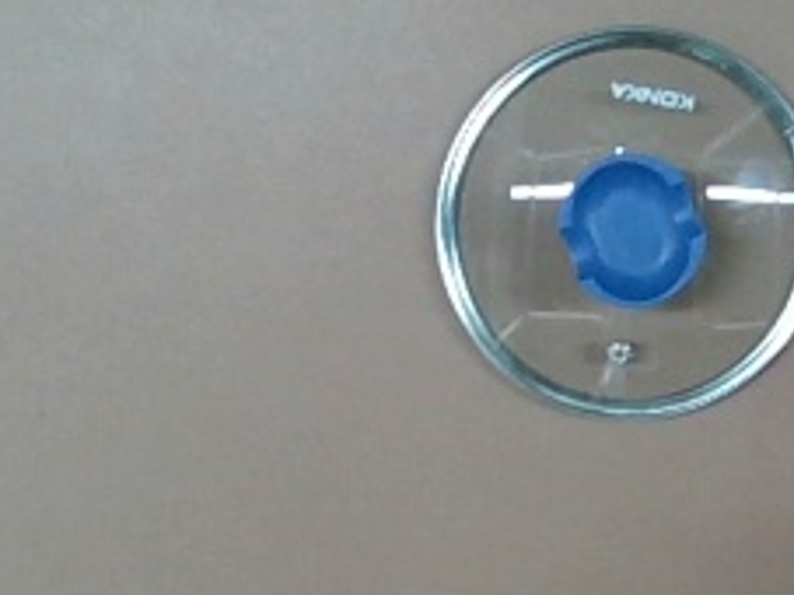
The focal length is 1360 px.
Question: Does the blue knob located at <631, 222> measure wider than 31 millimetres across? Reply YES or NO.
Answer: YES.

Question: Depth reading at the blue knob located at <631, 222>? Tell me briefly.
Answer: The camera sees the blue knob located at <631, 222> at a depth of 552 millimetres.

